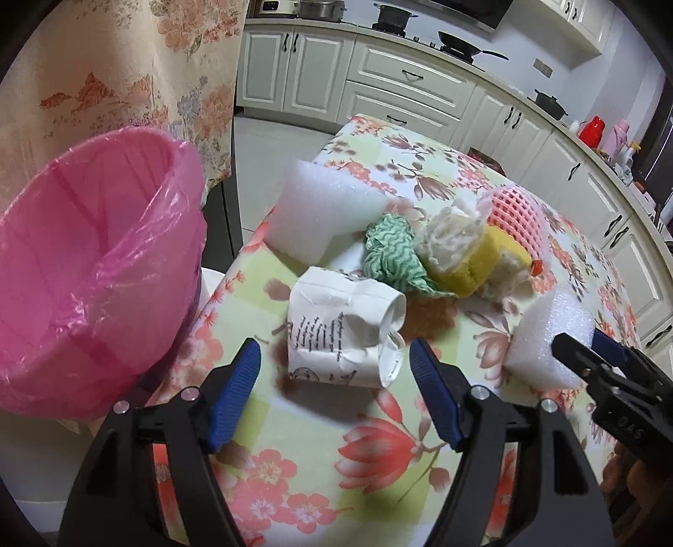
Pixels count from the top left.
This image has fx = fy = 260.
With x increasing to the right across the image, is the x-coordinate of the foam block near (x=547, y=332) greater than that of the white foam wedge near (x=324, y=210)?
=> yes
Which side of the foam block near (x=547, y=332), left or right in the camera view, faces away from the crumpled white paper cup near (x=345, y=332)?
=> right
